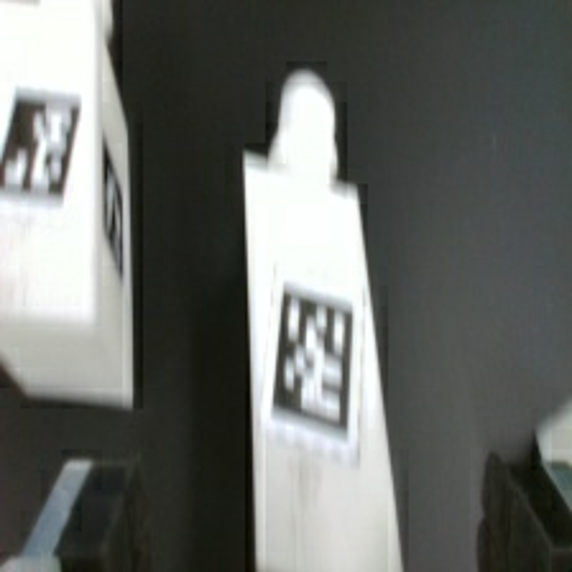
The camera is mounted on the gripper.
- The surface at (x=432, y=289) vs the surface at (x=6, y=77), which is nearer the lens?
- the surface at (x=6, y=77)
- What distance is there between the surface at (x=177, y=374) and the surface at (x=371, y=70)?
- 11.1cm
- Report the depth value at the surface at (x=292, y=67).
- 17.7cm
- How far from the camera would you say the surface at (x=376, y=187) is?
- 16.4cm
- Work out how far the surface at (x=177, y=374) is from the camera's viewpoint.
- 13.9cm
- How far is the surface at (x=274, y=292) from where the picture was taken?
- 11.1cm
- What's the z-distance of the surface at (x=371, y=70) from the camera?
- 18.0cm
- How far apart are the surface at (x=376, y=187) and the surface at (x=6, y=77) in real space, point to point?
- 12.9cm
